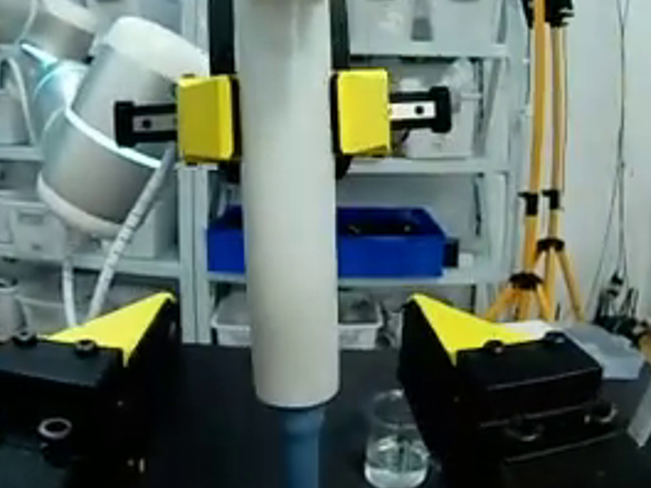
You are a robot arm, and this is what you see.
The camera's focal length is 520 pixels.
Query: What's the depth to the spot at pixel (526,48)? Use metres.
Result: 1.64 meters
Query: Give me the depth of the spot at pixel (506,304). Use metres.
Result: 1.81 meters
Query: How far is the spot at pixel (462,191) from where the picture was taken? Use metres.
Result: 2.36 meters
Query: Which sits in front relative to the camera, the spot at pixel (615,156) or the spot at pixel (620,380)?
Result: the spot at pixel (620,380)
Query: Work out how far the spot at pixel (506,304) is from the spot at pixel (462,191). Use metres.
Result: 0.73 meters
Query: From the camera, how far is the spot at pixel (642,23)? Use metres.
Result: 2.22 meters
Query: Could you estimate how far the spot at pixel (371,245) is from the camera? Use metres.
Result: 1.82 meters
